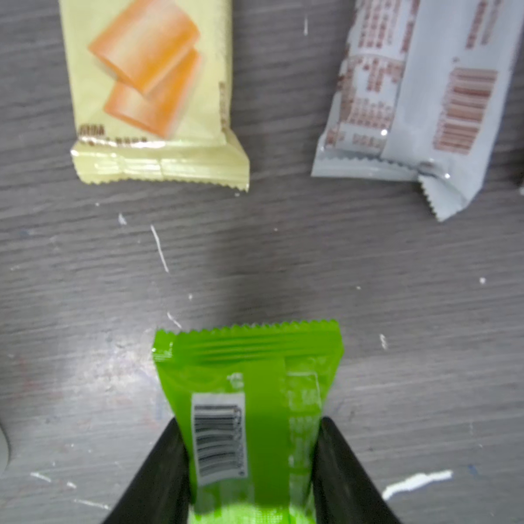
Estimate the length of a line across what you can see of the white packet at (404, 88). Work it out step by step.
Actual span: about 4.7 cm
Opposite edges: (340, 71), (501, 115)
Span in the image = sqrt((501 - 340)^2 + (115 - 71)^2) = 167 px
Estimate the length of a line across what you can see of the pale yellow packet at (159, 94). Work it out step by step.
Actual span: about 4.4 cm
Opposite edges: (72, 101), (231, 89)
Span in the image = sqrt((231 - 72)^2 + (101 - 89)^2) = 159 px
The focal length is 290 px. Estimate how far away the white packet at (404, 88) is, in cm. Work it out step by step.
Distance from the camera = focal length * actual span / span in the image = 290 * 4.7 / 167 = 8.2 cm
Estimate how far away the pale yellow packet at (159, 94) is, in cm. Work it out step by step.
Distance from the camera = focal length * actual span / span in the image = 290 * 4.4 / 159 = 8.0 cm
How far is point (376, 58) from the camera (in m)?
0.081
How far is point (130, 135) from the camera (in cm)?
8.4
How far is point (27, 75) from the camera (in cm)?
9.3
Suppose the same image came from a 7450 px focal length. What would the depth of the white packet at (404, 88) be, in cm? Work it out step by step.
Distance from the camera = focal length * actual span / span in the image = 7450 * 4.7 / 167 = 209.7 cm
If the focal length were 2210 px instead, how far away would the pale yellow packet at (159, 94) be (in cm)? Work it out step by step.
Distance from the camera = focal length * actual span / span in the image = 2210 * 4.4 / 159 = 61.2 cm
